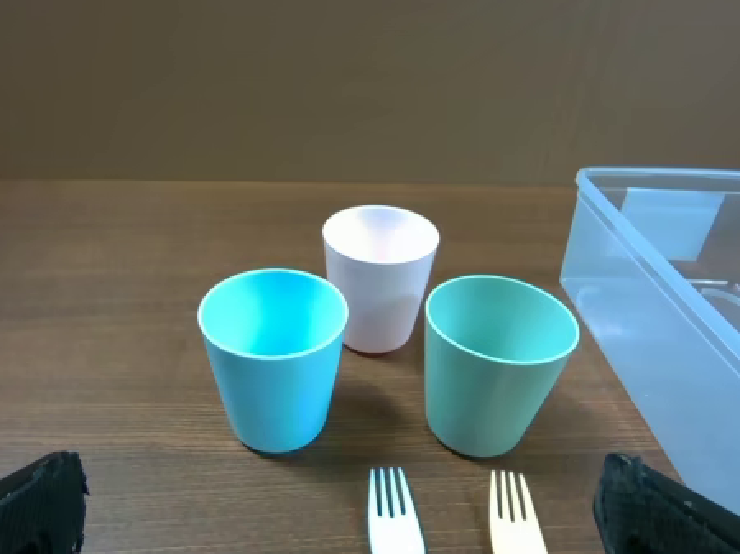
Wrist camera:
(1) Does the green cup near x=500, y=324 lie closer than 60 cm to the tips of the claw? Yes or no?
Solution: Yes.
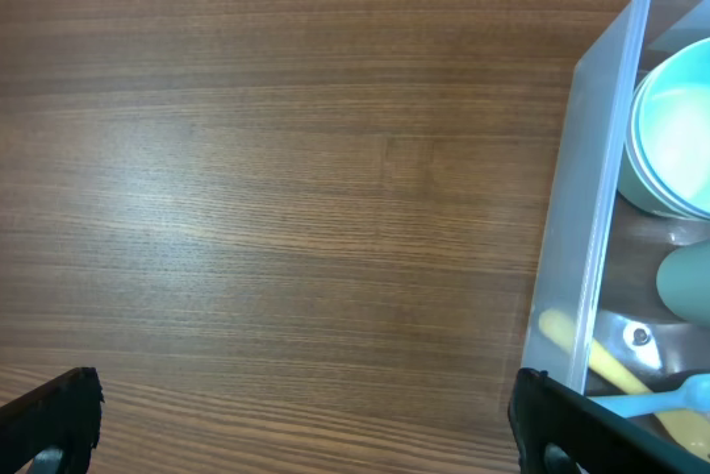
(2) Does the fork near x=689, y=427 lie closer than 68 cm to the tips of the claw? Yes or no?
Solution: Yes.
